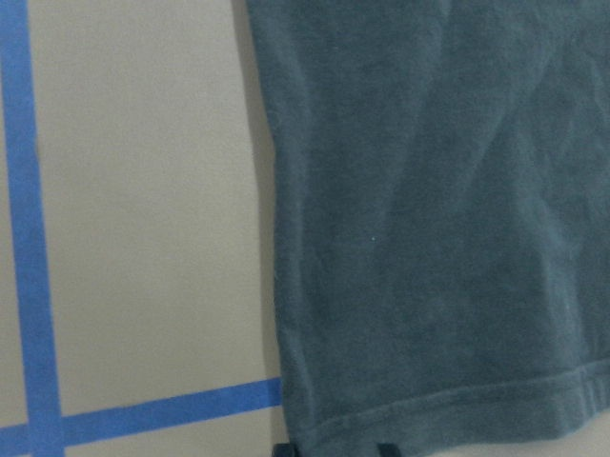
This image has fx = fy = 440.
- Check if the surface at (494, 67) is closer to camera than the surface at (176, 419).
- no
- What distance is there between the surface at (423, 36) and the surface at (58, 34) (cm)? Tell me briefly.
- About 13.8 cm apart.
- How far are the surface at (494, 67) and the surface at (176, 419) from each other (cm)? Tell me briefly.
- Around 18.6 cm.
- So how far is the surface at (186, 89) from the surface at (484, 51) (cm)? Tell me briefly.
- Looks like 12.4 cm.
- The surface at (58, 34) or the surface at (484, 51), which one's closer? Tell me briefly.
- Pretty sure it's the surface at (58, 34).
